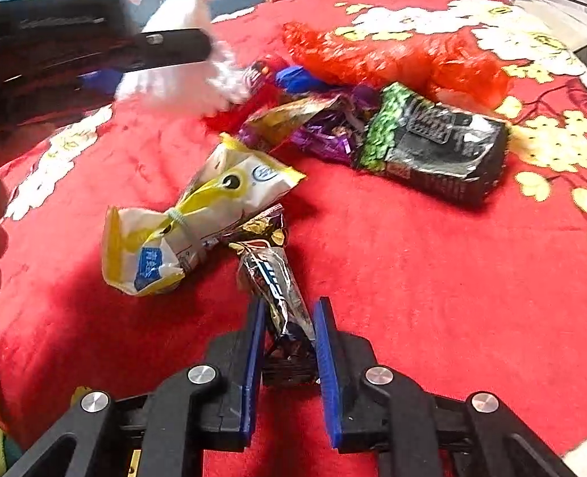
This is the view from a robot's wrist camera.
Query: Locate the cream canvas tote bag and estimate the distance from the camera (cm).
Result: cream canvas tote bag not found
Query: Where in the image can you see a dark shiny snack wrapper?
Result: (x=275, y=281)
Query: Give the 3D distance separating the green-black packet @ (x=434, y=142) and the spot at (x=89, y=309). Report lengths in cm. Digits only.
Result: 20.6
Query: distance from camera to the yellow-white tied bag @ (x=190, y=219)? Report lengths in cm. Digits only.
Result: 16.1
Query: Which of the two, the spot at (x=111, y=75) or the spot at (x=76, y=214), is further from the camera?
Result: spot at (x=76, y=214)
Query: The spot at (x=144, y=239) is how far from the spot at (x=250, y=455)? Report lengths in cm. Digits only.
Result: 10.7
